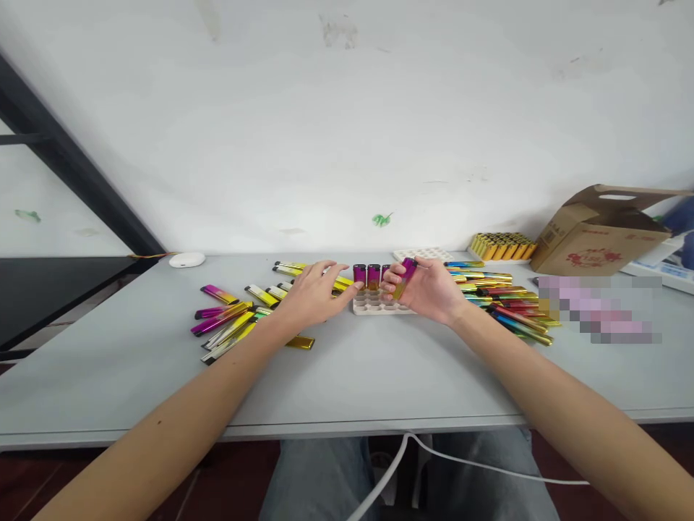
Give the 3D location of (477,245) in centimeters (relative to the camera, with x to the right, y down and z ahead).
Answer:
(29.5, -4.4, 49.6)

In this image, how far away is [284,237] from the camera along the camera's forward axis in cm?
52.6

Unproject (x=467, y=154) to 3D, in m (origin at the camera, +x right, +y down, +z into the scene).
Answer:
(0.223, -0.256, 0.407)

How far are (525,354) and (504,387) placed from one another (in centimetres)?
5.4

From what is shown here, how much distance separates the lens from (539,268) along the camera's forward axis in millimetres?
444

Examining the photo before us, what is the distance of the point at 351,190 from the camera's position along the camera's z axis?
451 mm

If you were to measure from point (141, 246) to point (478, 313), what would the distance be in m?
0.665

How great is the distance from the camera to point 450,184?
1.403 feet

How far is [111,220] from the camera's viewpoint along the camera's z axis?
487 mm

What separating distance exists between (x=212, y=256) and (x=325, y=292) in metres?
0.387

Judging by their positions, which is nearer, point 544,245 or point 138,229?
point 544,245

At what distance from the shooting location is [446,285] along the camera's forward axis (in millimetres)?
266

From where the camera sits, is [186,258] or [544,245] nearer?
[544,245]

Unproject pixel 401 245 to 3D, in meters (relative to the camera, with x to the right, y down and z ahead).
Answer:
(0.129, -0.047, 0.532)

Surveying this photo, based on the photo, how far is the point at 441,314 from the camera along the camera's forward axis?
278 mm

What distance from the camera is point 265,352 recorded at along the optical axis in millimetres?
256

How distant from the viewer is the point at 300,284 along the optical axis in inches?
12.66

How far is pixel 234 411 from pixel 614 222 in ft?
2.262

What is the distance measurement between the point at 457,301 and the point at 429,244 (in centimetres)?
30.4

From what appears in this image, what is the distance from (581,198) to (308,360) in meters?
0.582
